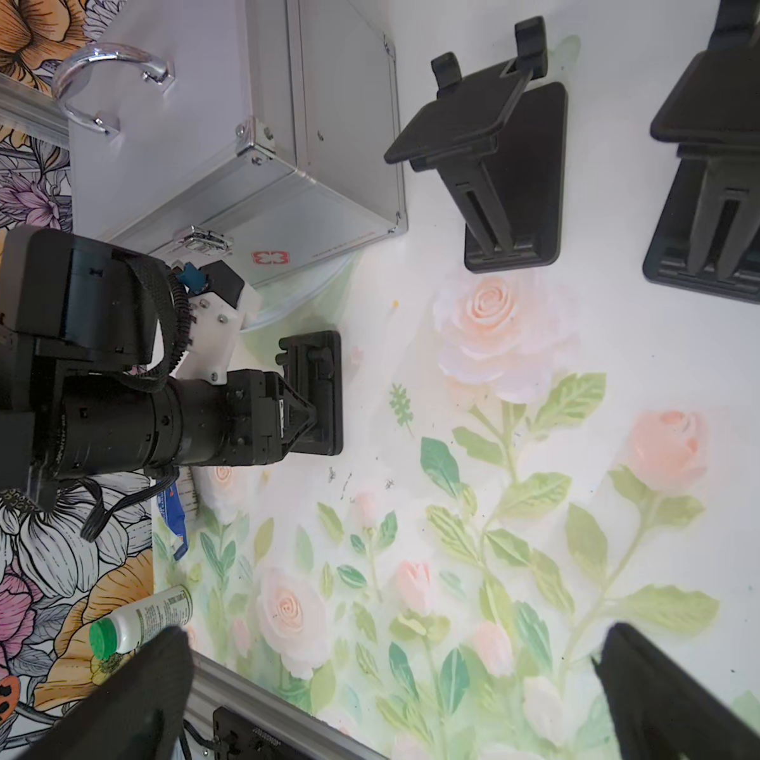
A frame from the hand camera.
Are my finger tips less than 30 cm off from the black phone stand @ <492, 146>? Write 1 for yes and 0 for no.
1

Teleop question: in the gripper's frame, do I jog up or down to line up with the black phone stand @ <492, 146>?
up

